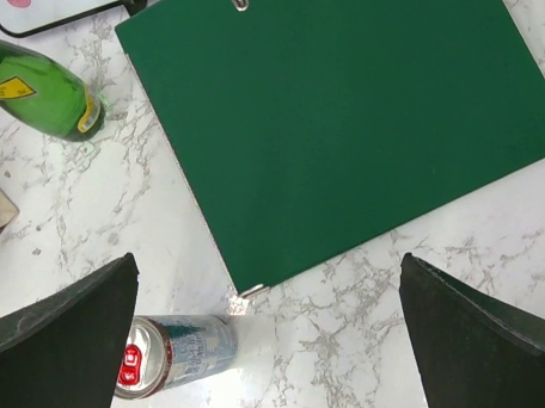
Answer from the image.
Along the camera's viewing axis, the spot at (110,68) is 52.3 centimetres out.
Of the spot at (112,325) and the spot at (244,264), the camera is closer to the spot at (112,325).
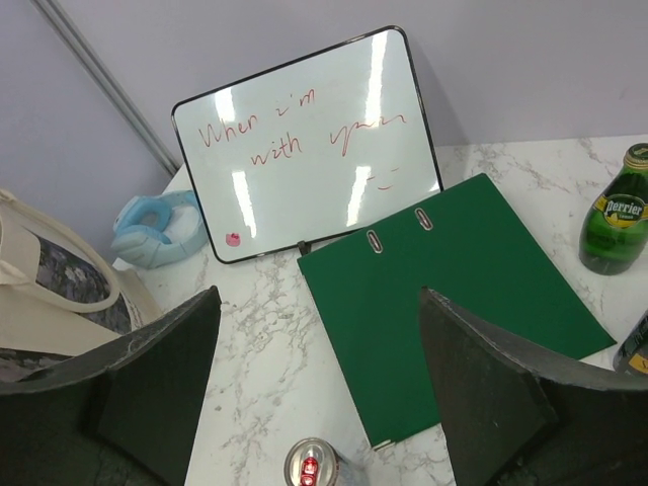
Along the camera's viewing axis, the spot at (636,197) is 42.3 centimetres out.
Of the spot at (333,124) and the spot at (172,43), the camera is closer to the spot at (333,124).
